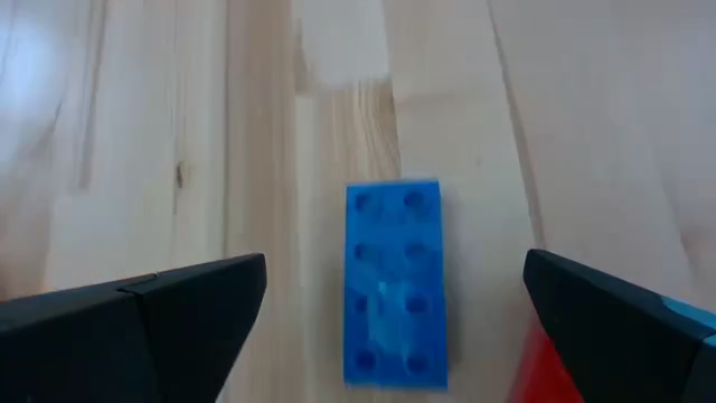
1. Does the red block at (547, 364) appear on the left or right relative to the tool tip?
right
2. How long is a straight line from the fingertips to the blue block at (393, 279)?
0.005 m
